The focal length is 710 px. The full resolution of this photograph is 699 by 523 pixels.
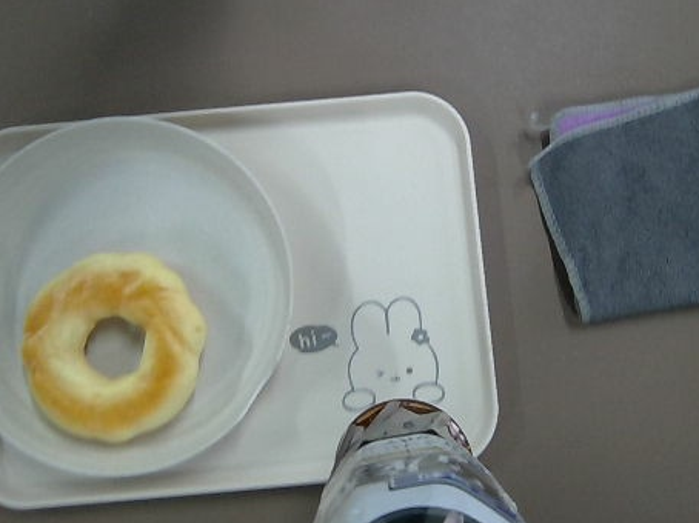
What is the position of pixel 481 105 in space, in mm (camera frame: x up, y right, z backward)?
(97, 81, -435)

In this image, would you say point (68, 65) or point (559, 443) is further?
point (68, 65)

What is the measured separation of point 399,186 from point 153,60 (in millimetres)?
173

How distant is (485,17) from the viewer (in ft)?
1.441

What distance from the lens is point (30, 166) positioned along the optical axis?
420 mm

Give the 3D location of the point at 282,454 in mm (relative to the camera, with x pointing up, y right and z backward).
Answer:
(-113, -39, -421)

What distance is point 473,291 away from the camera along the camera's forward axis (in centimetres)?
42.3

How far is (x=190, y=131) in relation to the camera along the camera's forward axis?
41.2 cm

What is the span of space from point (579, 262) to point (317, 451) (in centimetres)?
18.9

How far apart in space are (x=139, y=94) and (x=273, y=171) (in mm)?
97

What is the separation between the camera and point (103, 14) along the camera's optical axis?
0.448 meters

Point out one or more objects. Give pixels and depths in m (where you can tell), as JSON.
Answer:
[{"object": "tea", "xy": [416, 519]}, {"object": "tray", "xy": [399, 196], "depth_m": 0.431}]

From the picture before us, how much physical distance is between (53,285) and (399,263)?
0.650 ft

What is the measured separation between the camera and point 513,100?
1.425 feet

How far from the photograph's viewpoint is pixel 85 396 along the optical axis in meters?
0.398

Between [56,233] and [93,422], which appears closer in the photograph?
[93,422]

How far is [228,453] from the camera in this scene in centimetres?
42.3

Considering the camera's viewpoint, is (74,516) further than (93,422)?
Yes
